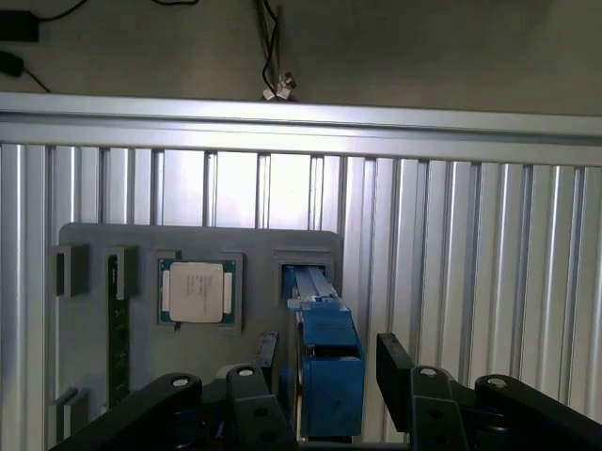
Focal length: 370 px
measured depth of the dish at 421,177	not in this picture
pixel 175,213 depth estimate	27 cm
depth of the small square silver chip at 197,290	26 cm
